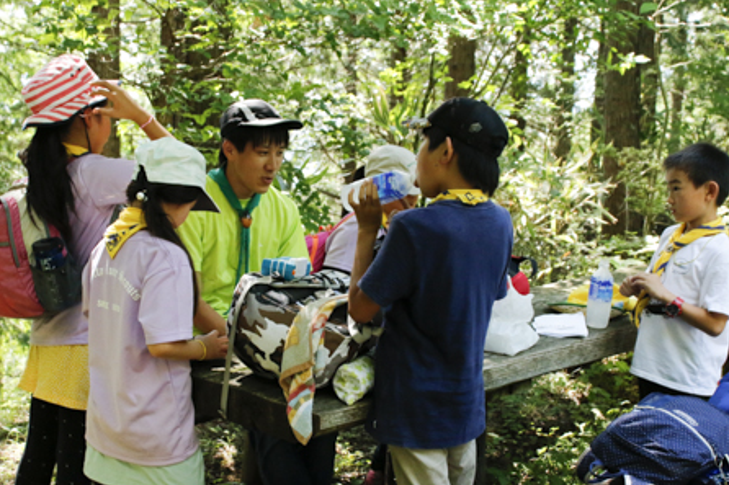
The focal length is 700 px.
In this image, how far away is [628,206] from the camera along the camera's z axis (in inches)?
333

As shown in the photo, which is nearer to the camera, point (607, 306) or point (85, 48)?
point (607, 306)

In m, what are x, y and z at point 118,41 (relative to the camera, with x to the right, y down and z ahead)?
(-1.94, -1.58, 5.44)

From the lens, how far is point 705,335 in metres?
3.19

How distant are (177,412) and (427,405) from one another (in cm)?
80

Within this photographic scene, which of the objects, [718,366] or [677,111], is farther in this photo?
[677,111]

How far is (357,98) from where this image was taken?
18.9 ft

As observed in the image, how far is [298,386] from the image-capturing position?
2.04m

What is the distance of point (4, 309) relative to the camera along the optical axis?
2346mm

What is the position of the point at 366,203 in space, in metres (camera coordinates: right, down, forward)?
(0.01, -0.12, 2.15)

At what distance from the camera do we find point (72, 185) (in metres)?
2.45

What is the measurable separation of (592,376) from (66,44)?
4697 millimetres

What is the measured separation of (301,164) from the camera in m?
5.42

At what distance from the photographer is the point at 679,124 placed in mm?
9505

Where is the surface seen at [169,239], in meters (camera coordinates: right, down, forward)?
(-0.61, -0.01, 2.15)

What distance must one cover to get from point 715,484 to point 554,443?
2.07m

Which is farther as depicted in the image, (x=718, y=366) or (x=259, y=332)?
(x=718, y=366)

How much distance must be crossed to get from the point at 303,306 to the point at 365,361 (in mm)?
297

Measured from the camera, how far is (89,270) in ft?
7.62

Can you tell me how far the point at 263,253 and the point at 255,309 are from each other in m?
0.76

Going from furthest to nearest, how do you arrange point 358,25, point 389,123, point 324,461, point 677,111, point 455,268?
point 677,111 > point 389,123 > point 358,25 > point 324,461 > point 455,268

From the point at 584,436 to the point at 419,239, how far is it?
3048 mm

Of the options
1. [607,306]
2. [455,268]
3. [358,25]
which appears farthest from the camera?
[358,25]
